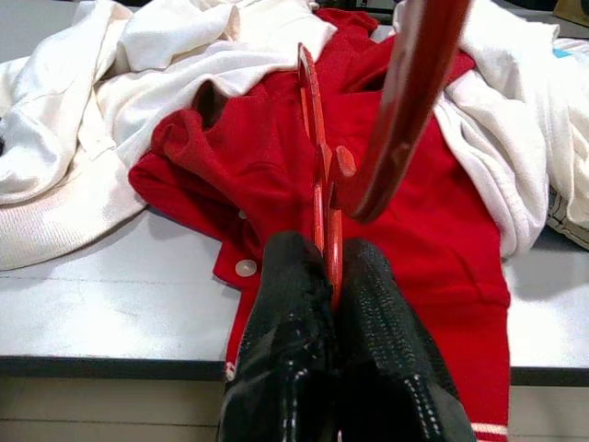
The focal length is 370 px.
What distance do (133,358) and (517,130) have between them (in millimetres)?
246

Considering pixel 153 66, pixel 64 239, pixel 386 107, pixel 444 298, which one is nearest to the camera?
pixel 386 107

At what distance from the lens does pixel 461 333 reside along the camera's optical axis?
15.9cm

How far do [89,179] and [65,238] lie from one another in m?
0.045

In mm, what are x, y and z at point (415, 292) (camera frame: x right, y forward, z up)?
(51, 163, -32)

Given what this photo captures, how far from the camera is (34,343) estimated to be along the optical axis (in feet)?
0.521

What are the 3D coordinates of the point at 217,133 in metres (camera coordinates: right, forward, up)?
(-0.045, 0.198, 0.046)

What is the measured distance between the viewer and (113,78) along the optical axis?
0.940 feet

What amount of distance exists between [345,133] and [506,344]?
135 mm

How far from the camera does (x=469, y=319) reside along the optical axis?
161mm

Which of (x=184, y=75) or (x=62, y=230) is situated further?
(x=184, y=75)

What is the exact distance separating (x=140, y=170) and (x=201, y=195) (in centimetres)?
3.9

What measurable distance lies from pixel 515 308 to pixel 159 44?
299 millimetres

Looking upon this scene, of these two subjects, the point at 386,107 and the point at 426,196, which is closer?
the point at 386,107

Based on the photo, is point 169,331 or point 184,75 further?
point 184,75

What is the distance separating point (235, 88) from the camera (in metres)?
0.239

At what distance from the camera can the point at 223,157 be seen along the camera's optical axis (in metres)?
0.186

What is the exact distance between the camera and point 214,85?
0.229 m

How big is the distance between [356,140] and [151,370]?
0.519 ft

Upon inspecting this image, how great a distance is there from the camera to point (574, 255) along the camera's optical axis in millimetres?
236

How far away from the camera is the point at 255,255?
187 millimetres

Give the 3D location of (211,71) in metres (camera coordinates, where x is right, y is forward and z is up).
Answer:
(-0.064, 0.263, 0.106)

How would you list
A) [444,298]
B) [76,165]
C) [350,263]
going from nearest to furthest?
[350,263] → [444,298] → [76,165]
